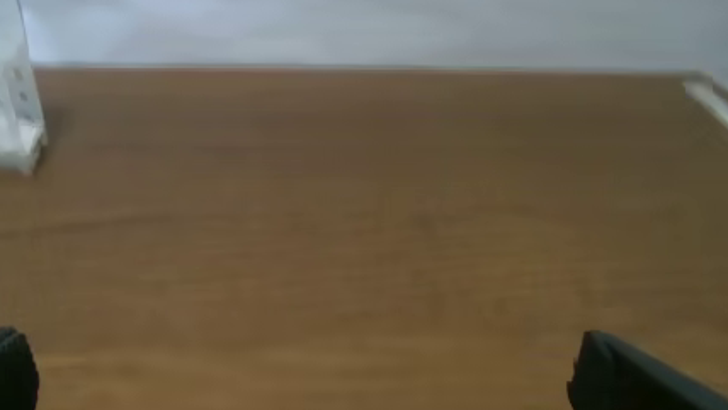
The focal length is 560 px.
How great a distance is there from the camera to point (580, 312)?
356 millimetres

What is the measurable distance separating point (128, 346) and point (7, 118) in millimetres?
220

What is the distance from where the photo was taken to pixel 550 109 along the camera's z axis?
59.1 centimetres

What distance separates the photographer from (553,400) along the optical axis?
30.0 centimetres

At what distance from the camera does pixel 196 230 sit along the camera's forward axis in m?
0.371

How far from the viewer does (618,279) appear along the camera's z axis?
38.6 centimetres

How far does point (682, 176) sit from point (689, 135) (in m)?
0.092

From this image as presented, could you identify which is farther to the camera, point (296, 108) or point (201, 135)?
point (296, 108)

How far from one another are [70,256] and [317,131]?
24.0cm

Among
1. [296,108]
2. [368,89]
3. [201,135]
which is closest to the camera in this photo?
[201,135]

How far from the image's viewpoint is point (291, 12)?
0.575 meters

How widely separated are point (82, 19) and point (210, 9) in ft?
0.425

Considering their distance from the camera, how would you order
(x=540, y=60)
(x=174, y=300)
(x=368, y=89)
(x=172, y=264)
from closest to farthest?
(x=174, y=300) < (x=172, y=264) < (x=368, y=89) < (x=540, y=60)

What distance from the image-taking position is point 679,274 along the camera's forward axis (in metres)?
0.398

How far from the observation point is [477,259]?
0.385 meters

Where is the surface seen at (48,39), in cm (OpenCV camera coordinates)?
(-32.5, -17.0, 53.6)

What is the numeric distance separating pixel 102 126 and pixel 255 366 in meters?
0.288

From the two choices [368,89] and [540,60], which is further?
[540,60]

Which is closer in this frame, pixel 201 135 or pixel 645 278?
pixel 645 278

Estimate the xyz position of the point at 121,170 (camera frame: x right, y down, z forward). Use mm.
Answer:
(-190, -26, 416)

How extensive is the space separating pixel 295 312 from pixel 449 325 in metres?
0.091

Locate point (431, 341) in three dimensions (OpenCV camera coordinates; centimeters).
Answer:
(3.7, 7.7, 32.1)

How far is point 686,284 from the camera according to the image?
391 mm
